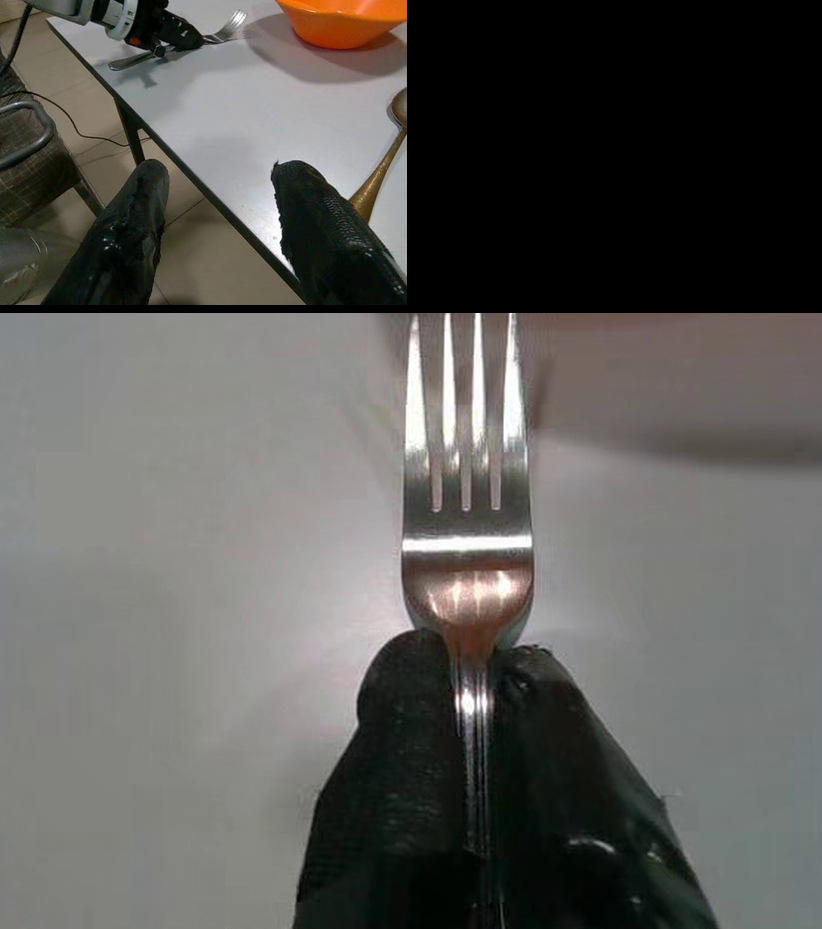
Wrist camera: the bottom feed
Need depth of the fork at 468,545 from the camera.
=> Roughly 10.7cm.
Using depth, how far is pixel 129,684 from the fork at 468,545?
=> They're about 6.8cm apart.
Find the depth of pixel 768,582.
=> Roughly 11.1cm from the viewpoint.
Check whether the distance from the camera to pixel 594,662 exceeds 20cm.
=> Nope.
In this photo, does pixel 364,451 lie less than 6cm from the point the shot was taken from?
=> Nope.
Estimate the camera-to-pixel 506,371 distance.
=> 12.0cm, roughly.
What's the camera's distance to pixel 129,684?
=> Close to 11.1cm.
